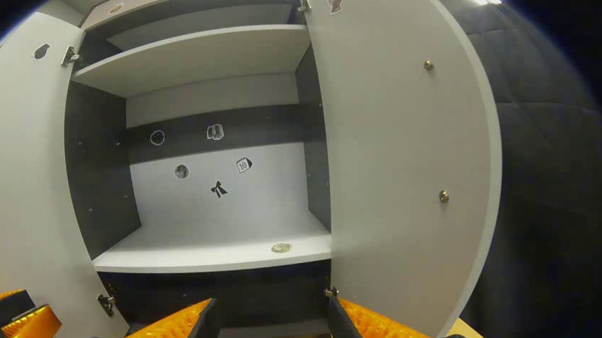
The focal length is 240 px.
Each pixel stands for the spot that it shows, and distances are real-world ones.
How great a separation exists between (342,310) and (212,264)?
25.6 cm

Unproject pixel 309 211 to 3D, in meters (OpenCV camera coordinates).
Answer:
(0.024, 0.127, 0.602)

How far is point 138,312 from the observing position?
12.54 inches

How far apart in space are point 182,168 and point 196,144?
8.2 centimetres

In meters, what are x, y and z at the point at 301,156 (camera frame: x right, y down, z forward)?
(0.001, -0.038, 0.625)

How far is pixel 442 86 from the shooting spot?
0.112m

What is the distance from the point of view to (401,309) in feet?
0.493

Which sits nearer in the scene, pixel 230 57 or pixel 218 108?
pixel 230 57

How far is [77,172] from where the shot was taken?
28.4 cm

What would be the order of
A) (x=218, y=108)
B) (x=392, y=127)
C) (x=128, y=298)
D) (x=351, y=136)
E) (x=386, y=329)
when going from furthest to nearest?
(x=218, y=108) → (x=128, y=298) → (x=351, y=136) → (x=392, y=127) → (x=386, y=329)

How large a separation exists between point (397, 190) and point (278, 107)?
0.497 meters

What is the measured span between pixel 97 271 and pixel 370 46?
1.811 feet

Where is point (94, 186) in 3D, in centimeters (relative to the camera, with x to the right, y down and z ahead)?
(-43.5, 1.8, 34.1)

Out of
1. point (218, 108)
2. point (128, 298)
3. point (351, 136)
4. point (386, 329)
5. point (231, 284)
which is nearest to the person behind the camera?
point (386, 329)

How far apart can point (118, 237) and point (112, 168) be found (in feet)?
0.650

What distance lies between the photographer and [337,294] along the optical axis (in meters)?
0.304

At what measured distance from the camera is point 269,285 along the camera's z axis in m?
0.497

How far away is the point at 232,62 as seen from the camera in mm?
475

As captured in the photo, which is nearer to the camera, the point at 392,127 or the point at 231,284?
the point at 392,127

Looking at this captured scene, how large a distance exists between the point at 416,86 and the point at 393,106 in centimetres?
3.5

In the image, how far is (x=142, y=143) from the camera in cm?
52.6

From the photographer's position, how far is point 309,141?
551 millimetres

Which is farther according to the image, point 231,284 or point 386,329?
point 231,284
